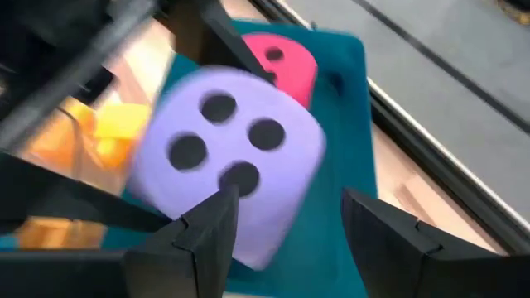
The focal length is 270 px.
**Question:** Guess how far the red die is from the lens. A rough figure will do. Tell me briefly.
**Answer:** The red die lies at roughly 236 mm from the camera.

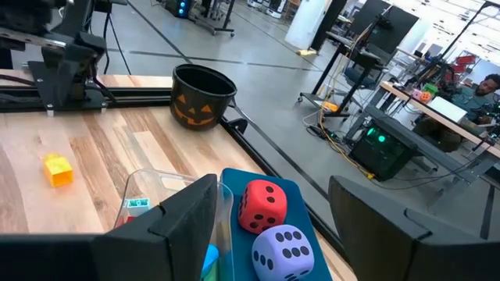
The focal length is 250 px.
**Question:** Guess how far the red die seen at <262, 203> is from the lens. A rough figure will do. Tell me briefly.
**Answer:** The red die seen at <262, 203> lies at roughly 482 mm from the camera.

